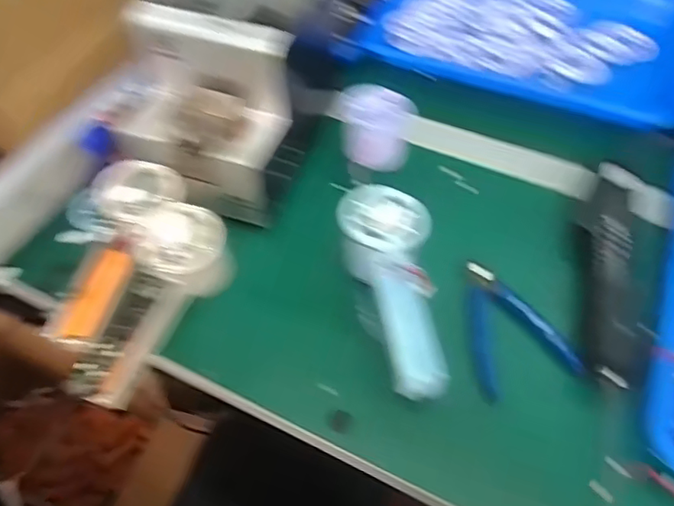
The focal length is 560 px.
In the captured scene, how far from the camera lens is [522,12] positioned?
67.6 cm

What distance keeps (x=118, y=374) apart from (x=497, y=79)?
478 millimetres

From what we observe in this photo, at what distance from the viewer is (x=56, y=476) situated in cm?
101.4

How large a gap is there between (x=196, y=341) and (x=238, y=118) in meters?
0.177

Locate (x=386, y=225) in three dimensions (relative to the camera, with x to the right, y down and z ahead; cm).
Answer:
(3.7, -2.1, 41.5)

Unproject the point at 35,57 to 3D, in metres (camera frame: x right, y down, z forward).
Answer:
(-0.239, -0.155, 0.443)

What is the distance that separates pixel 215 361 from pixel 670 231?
380 mm

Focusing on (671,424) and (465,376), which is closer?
(671,424)

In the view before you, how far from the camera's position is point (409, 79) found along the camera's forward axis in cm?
61.2

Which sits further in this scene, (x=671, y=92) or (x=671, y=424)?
(x=671, y=92)

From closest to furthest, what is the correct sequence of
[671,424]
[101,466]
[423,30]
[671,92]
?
1. [671,424]
2. [671,92]
3. [423,30]
4. [101,466]

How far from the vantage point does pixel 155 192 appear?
1.447 feet

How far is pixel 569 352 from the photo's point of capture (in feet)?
1.325

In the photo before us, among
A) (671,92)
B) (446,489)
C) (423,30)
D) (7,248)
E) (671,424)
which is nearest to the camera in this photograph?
(671,424)

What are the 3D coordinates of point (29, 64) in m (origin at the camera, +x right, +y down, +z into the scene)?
(-0.243, -0.149, 0.442)

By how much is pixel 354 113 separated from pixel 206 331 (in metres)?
0.234

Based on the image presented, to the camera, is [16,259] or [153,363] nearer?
[153,363]

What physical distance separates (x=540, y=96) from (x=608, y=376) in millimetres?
317

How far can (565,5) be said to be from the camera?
2.280ft

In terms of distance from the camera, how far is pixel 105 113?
1.507 feet

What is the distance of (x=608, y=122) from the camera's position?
0.547 m

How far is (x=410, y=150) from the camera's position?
0.546m

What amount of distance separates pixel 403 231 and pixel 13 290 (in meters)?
0.330
